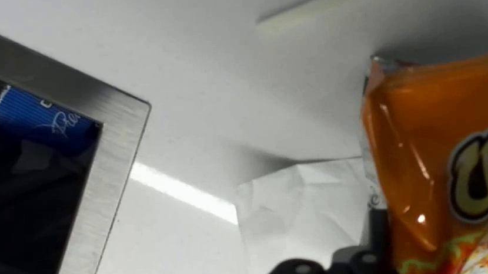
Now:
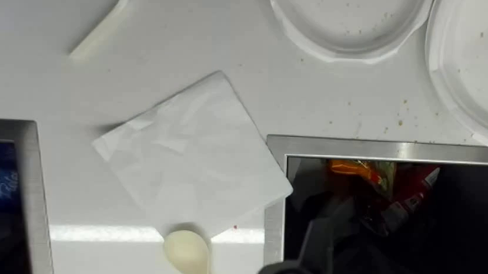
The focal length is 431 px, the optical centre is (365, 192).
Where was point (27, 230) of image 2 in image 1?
[64, 260]
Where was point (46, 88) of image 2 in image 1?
[192, 59]
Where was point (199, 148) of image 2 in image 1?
hidden
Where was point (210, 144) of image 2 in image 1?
hidden
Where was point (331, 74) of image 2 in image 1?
out of view
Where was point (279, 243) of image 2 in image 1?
out of view
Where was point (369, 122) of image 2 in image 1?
out of view
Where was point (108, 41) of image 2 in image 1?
[332, 22]
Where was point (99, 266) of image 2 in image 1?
out of view
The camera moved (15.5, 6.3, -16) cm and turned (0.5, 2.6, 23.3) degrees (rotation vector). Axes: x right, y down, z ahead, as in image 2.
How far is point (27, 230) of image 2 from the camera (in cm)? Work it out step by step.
Same point in image 1: (64, 260)
Lens distortion: small
Without the rotation = (64, 260) rotated by (-0.5, -2.6, -23.3) degrees = (88, 387)
Disparity in y = 387 - 230 = 157 px
Pixels from centre = 387 - 192 = 195 px
Depth = (focal length × move down - pixels from centre × move ahead) / disparity = (431 × 6.3 - 195 × (-16)) / 157 = (2715.3 - (-3120)) / 157 = 5835.3 / 157 = 37.2 cm
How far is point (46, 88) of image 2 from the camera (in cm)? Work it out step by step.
Same point in image 1: (192, 59)
Lens distortion: small
Without the rotation = (192, 59) rotated by (-0.5, -2.6, -23.3) degrees = (131, 145)
Disparity in x = 131 - 46 = 85 px
Pixels from centre = 131 - 365 = -234 px
Depth = (focal length × move right - pixels from centre × move ahead) / disparity = (431 × 15.5 - (-234) × (-16)) / 85 = (6680.5 - 3744) / 85 = 2936.5 / 85 = 34.5 cm
